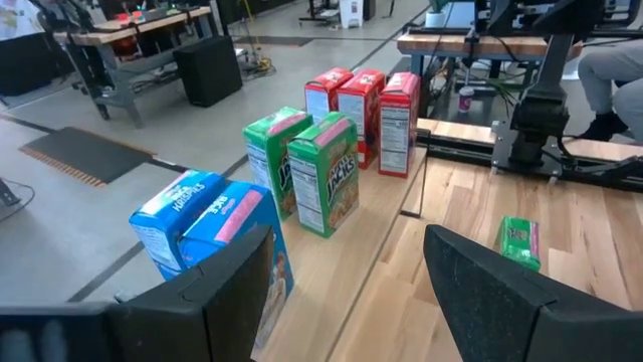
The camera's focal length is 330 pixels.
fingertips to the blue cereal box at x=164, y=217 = 0.187 meters
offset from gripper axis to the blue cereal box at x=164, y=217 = left 0.130 meters, down 0.052 meters
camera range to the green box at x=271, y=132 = 0.349 meters
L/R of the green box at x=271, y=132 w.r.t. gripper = left
